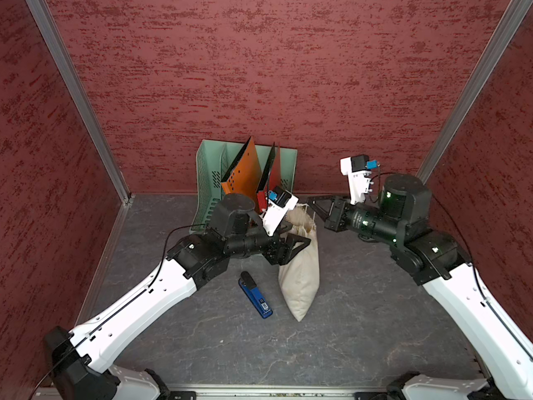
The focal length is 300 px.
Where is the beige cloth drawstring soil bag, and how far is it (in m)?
(299, 275), 0.806 m
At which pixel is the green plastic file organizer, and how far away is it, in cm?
(214, 158), 105.2 cm
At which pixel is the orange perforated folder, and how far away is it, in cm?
(246, 174), 95.6 cm
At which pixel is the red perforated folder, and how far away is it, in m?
(271, 179), 0.837 m
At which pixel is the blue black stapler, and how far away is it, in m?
(254, 294), 0.913 m
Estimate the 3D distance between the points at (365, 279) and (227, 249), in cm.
62.8
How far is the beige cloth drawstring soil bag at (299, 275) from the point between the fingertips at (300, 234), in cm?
18.4
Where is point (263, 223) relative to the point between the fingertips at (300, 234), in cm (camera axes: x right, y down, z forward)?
-8.3, -2.4, -5.2
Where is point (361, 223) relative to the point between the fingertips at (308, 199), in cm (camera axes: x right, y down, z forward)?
7.9, 5.1, -9.6
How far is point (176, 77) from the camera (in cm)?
89.1
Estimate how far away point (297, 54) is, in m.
0.840
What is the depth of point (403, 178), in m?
0.486
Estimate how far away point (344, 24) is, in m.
0.781
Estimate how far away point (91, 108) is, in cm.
96.5
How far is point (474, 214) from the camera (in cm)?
91.1
